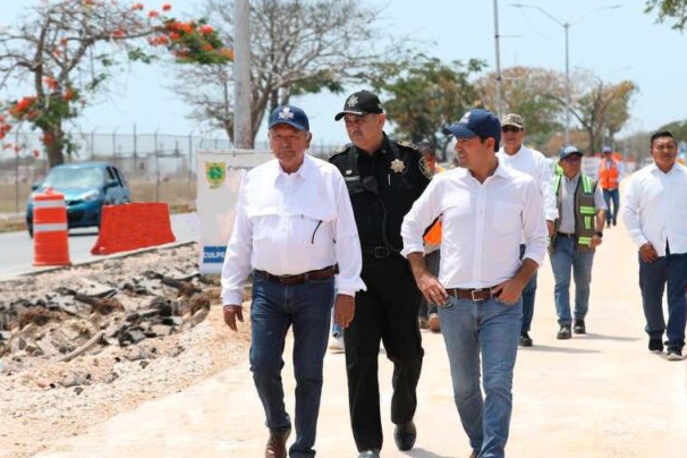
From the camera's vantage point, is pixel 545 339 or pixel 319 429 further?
pixel 545 339

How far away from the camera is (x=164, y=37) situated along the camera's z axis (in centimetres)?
4319

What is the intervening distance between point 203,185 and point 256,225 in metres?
9.87

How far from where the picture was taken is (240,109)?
1874cm

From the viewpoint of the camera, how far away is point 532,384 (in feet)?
34.2

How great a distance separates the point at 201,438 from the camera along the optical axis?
853cm

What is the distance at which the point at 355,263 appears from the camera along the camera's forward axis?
7496 mm

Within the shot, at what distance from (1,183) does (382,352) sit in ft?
132

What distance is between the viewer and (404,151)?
8073mm

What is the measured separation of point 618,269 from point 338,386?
1132 centimetres

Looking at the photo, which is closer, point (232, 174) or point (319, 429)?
point (319, 429)

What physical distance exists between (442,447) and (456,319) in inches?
50.6

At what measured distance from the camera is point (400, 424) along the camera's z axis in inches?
325

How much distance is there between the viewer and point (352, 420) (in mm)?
7895

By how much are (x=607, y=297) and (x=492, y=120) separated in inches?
396

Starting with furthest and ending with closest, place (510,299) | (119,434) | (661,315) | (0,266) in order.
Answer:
(0,266)
(661,315)
(119,434)
(510,299)

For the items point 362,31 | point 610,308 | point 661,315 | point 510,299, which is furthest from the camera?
point 362,31

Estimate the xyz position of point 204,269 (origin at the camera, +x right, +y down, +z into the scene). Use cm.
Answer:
(-160, 46, 1740)

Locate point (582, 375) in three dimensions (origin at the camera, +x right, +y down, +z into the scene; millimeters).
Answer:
(1696, 1044, 10830)

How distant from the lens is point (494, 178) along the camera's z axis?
728 cm

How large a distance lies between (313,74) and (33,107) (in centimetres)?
907

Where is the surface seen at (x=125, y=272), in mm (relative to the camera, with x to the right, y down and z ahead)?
(-3227, 645, 22346)

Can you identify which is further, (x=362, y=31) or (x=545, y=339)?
(x=362, y=31)
